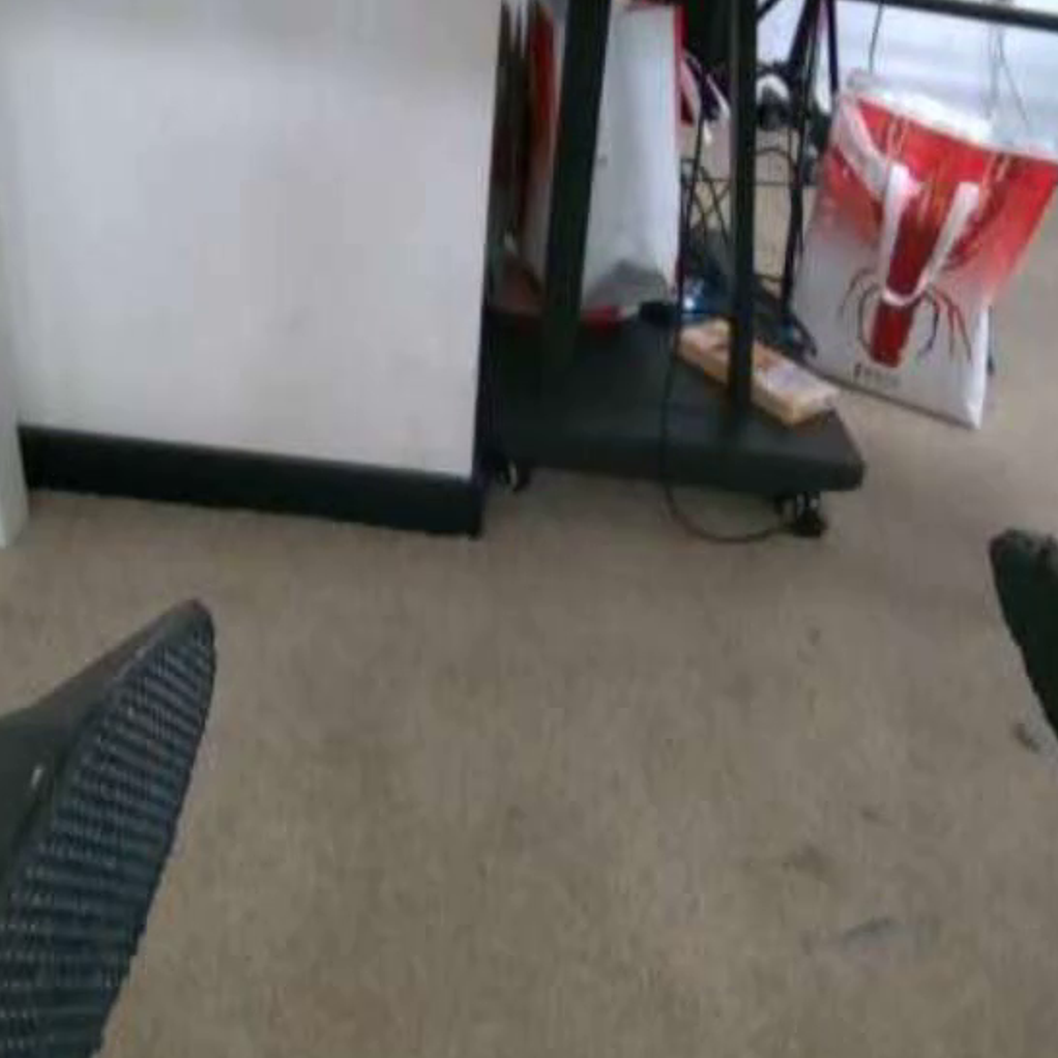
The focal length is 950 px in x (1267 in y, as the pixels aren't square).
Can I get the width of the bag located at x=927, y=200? 0.26 m
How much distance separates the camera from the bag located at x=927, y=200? 1.24 m
